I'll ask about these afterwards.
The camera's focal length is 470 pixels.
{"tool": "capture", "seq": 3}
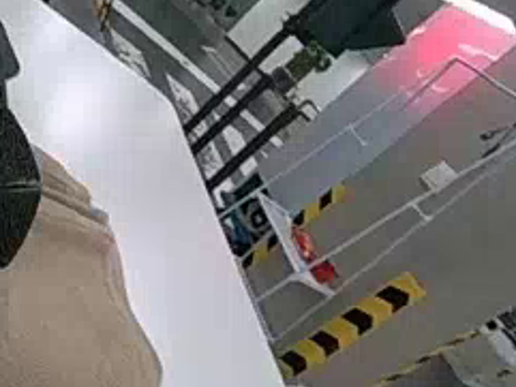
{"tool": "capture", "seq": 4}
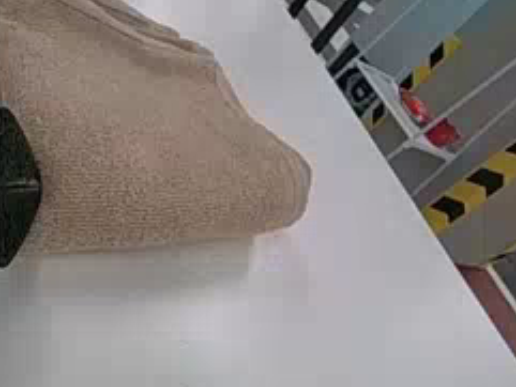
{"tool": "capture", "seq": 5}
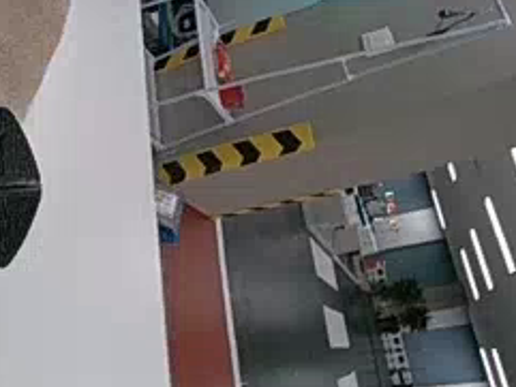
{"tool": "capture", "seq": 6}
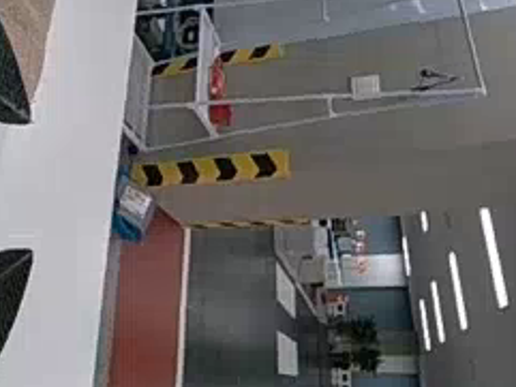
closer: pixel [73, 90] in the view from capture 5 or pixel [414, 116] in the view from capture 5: pixel [73, 90] in the view from capture 5
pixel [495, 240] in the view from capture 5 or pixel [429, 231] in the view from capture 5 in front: pixel [495, 240] in the view from capture 5
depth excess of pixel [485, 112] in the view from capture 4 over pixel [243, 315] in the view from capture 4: 1.83 metres
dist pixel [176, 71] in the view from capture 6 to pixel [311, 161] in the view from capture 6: 0.93 metres
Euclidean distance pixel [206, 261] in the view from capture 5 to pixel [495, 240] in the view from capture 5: 7.11 metres
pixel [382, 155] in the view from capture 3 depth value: 2.50 metres
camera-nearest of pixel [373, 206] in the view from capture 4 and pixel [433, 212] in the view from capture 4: pixel [373, 206] in the view from capture 4
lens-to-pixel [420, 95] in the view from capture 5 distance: 2.00 metres
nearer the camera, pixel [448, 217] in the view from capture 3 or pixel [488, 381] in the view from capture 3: pixel [448, 217] in the view from capture 3
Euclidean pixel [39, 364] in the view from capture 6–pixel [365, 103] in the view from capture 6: 2.04 metres
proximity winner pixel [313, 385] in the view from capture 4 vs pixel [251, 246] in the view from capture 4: pixel [313, 385] in the view from capture 4
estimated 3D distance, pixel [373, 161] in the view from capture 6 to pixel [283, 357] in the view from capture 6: 5.30 metres
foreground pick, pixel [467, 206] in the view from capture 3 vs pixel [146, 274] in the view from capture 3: pixel [146, 274] in the view from capture 3
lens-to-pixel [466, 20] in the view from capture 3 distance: 2.65 metres
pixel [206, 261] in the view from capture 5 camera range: 2.99 metres
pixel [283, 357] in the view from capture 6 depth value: 6.82 metres
